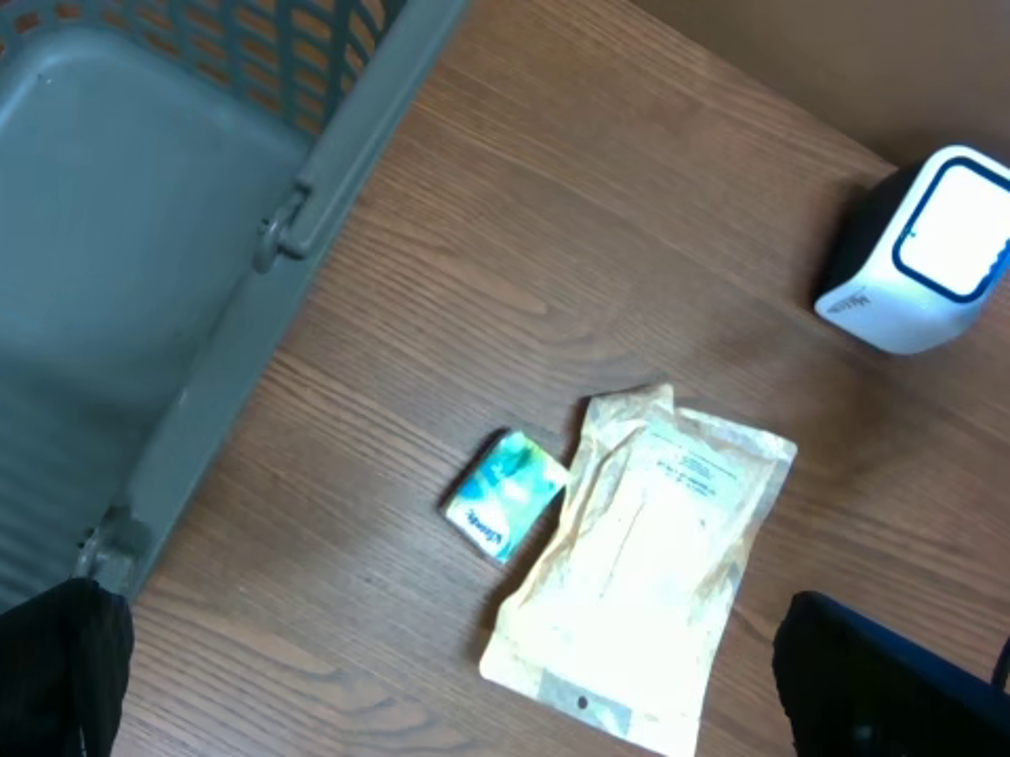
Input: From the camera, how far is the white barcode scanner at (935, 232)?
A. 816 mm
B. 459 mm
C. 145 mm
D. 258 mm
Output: B.
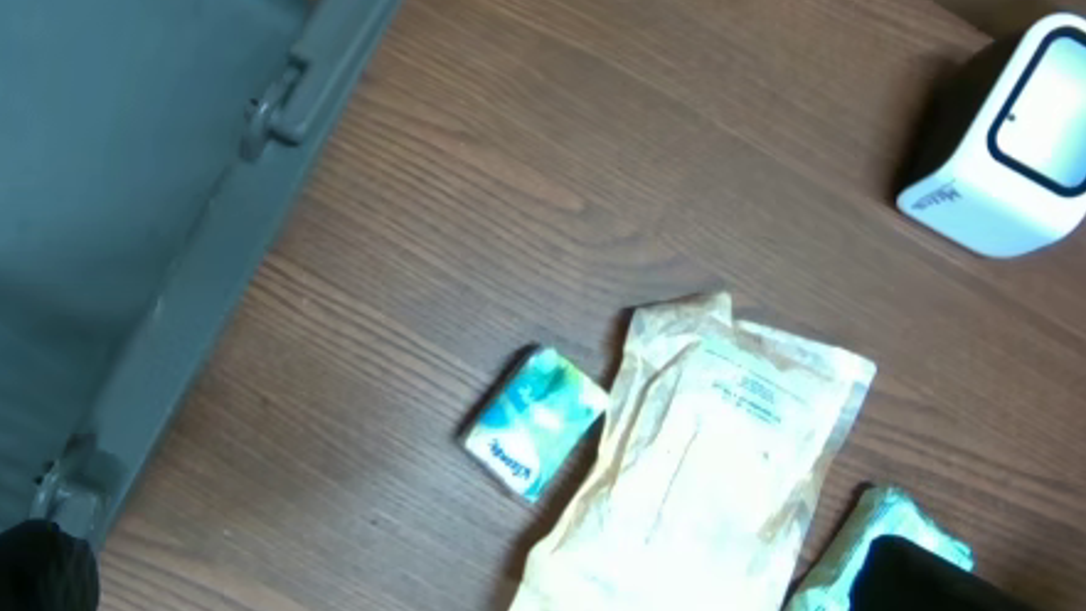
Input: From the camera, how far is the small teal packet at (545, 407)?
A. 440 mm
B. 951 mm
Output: A.
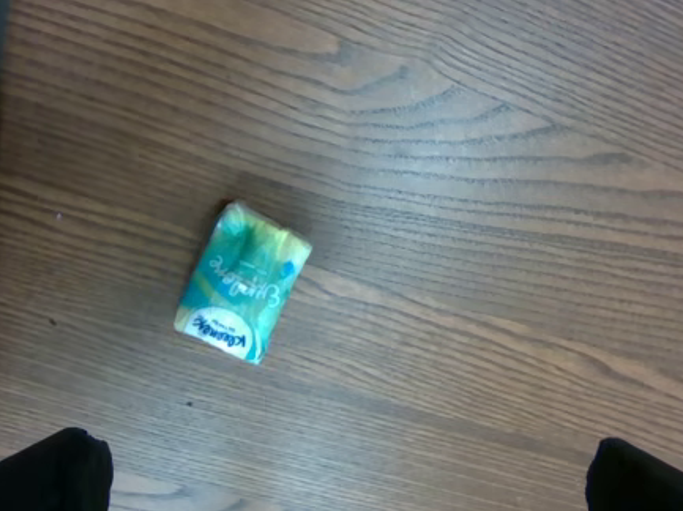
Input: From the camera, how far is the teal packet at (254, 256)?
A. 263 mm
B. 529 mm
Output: A.
